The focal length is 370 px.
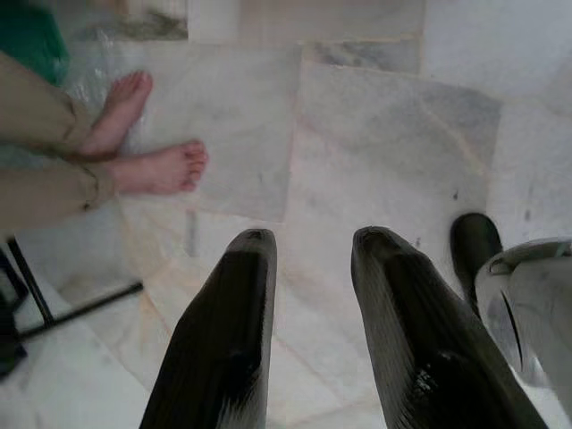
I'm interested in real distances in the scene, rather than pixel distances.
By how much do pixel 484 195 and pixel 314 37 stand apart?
0.396 metres

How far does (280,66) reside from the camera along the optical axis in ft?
2.159

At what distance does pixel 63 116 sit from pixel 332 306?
563mm

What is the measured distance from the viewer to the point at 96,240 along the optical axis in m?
0.838

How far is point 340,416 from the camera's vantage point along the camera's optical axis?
67.6 centimetres

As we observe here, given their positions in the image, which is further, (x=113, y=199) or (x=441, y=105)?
(x=113, y=199)

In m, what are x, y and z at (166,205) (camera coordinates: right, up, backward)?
(-0.255, 0.017, -0.762)

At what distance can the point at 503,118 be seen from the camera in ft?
1.841

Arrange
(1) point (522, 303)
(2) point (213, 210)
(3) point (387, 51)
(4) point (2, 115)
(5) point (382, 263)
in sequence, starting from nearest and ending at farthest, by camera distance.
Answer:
(5) point (382, 263)
(1) point (522, 303)
(4) point (2, 115)
(3) point (387, 51)
(2) point (213, 210)

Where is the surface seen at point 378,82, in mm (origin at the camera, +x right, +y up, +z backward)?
(154, 221, -610)

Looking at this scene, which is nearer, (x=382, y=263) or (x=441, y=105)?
(x=382, y=263)

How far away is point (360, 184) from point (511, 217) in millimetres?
244

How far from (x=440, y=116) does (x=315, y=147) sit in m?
0.211

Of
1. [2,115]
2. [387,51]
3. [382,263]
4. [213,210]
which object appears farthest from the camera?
[213,210]

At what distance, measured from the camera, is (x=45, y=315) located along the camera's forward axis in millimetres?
641

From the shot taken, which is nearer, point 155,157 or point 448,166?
point 448,166

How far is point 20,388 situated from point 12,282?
28.1 centimetres

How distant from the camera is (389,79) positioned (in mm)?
605

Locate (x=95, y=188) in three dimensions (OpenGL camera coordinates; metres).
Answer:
(-0.345, 0.045, -0.646)

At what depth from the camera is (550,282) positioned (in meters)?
0.218

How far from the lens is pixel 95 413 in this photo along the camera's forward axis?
2.866 ft

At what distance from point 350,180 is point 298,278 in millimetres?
204

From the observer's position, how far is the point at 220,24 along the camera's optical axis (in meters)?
0.689
